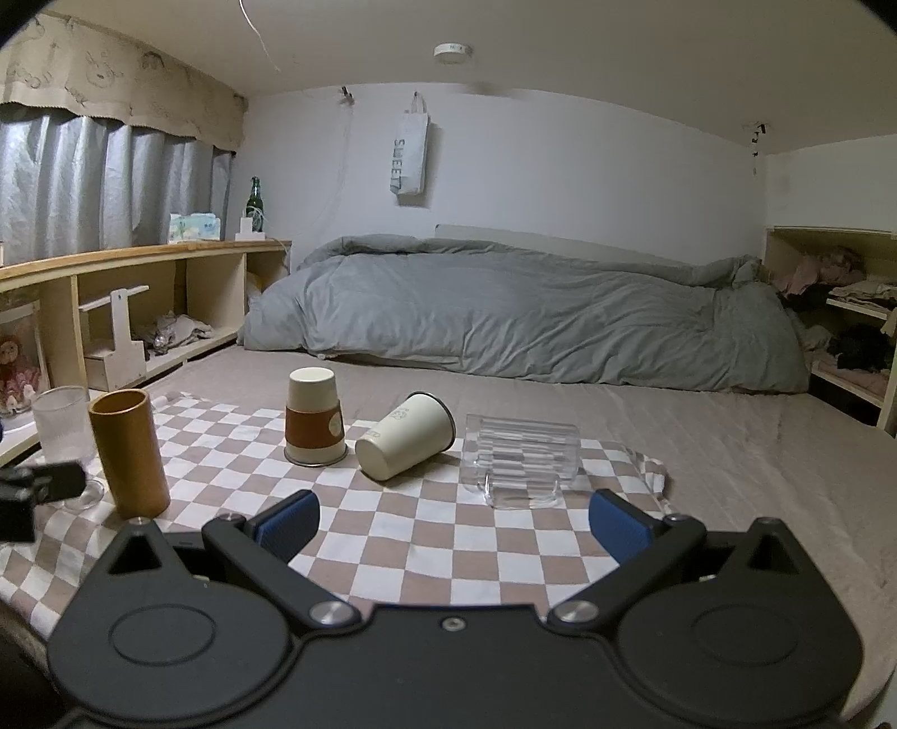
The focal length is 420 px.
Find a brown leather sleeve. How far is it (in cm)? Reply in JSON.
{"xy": [306, 429], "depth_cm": 46.9}
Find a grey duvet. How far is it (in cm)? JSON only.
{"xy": [477, 307], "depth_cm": 117.3}
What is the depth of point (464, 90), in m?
1.259
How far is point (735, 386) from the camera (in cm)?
111.3
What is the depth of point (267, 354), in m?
1.095
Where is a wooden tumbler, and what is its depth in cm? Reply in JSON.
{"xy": [123, 424], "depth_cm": 29.2}
